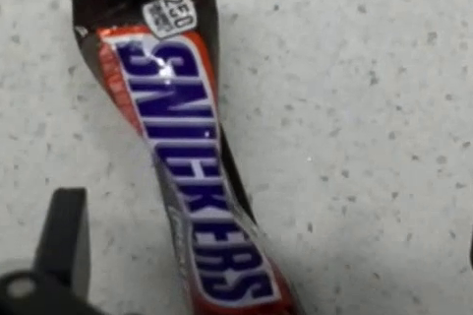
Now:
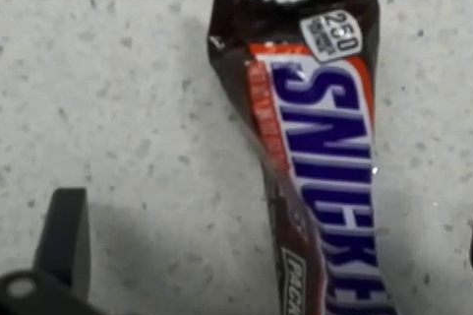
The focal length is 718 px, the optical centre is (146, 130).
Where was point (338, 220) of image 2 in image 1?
[188, 172]
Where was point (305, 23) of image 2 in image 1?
[146, 6]
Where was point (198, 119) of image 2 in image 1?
[86, 100]
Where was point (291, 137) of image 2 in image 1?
[140, 104]
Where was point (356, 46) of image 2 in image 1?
[191, 22]
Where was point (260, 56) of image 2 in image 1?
[106, 38]
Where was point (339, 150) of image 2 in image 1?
[183, 112]
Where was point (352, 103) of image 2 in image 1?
[191, 71]
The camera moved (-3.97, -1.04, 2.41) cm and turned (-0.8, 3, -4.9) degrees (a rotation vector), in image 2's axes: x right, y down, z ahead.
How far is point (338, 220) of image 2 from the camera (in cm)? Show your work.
In image 1: (188, 172)
Lens distortion: small
With the camera's turn undone = (188, 172) rotated by (0.8, -3, 4.9) degrees = (147, 164)
Shift in x = 147 − 338 = -191 px
Pixels from centre = 147 − 146 = 1 px
Depth = (focal length × move right − pixels from centre × move ahead) / shift = (718 × (-3.97) − 1 × 2.41) / (-191) = (-2850.46 − 2.41) / (-191) = -2852.87 / (-191) = 14.9 cm
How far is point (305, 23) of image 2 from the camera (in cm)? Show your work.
In image 1: (146, 6)
Lens distortion: small
With the camera's turn undone = (146, 6) rotated by (0.8, -3, 4.9) degrees = (119, -6)
Shift in x = 119 − 305 = -186 px
Pixels from centre = 119 − 146 = -27 px
Depth = (focal length × move right − pixels from centre × move ahead) / shift = (718 × (-3.97) − (-27) × 2.41) / (-186) = (-2850.46 − (-65.07)) / (-186) = -2785.39 / (-186) = 15.0 cm
